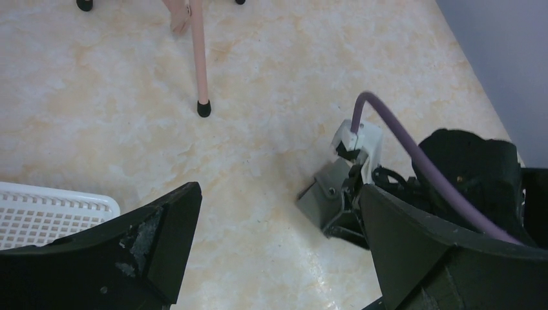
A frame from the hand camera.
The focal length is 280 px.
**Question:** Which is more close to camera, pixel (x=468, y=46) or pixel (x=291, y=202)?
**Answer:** Pixel (x=291, y=202)

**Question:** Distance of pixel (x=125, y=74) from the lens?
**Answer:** Approximately 40 cm

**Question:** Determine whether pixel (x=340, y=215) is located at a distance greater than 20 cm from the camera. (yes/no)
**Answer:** Yes

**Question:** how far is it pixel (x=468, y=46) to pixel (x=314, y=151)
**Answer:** Approximately 51 cm

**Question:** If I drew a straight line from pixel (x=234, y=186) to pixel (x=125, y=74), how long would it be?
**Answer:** Approximately 23 cm

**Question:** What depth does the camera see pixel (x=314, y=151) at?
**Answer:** Approximately 45 cm

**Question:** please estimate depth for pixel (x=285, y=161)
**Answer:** Approximately 43 cm

